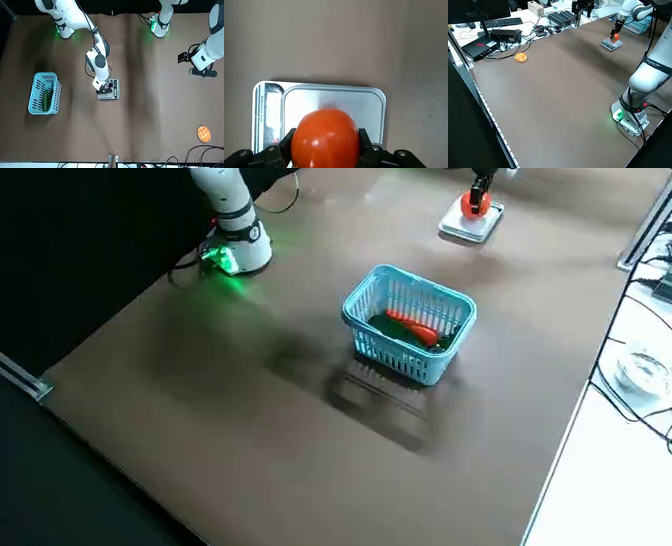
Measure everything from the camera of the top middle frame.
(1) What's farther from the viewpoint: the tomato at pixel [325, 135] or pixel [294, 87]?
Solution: Pixel [294, 87]
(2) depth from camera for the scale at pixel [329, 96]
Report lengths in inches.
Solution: 7.6 in
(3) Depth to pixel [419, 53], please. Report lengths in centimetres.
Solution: 21.9 cm
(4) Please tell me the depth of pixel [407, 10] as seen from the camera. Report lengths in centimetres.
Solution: 21.5 cm
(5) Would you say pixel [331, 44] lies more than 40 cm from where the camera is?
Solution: Nope
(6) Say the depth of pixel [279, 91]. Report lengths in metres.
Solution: 0.206 m
